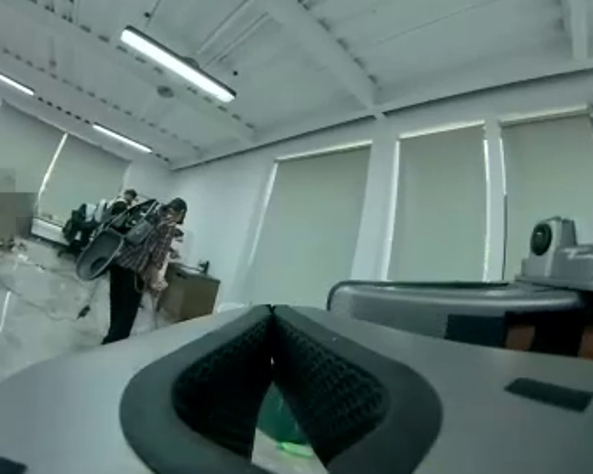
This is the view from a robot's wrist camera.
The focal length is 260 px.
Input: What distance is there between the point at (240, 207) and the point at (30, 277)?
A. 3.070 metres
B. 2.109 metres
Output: A
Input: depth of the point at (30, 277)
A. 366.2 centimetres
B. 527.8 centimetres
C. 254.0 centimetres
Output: C
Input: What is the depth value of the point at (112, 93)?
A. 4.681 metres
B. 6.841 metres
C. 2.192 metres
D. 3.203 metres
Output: D
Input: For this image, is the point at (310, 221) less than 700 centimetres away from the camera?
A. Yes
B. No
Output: A
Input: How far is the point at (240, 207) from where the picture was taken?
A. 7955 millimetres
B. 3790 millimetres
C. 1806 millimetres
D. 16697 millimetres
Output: B
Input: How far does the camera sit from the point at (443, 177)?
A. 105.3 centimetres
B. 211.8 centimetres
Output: B
